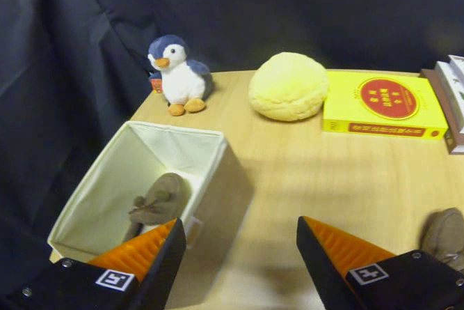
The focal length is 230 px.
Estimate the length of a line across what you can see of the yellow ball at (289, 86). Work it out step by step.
Real size ~ 14.7 cm
Edge pixels: (249, 86), (327, 86)
Size in pixels = 327 - 249 = 78 px
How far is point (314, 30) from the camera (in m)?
0.532
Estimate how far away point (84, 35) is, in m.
0.675
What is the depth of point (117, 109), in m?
0.890
